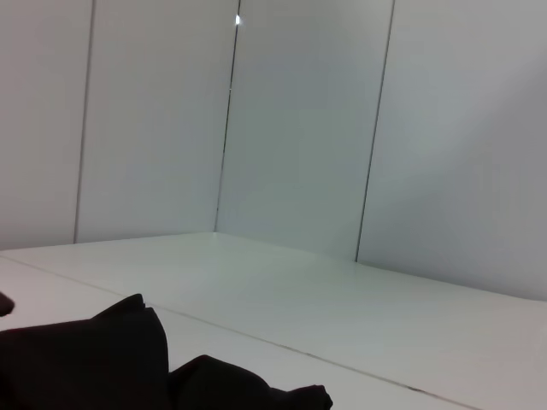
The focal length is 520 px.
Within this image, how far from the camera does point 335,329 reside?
0.640m

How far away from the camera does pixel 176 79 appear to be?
44.54 inches

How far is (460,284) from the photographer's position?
1.000 meters

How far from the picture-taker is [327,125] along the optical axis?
112.8cm

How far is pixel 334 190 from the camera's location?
1124mm

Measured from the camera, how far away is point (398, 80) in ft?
3.442

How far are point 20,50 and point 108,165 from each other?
25.9 cm

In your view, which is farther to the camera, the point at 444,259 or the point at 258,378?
the point at 444,259

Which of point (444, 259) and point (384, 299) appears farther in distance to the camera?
point (444, 259)

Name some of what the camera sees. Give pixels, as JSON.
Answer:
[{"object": "shirt", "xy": [95, 360]}]

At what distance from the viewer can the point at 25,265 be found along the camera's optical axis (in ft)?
2.574

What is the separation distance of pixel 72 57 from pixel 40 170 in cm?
21.3

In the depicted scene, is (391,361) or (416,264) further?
(416,264)

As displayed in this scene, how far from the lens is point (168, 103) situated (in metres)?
1.126

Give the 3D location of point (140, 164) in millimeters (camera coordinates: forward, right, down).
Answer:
(1097, -291, -89)

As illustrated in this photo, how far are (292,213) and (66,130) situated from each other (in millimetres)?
500

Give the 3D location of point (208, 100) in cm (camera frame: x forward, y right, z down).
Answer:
(120.8, -16.2, -24.8)

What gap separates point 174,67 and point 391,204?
54.6 centimetres
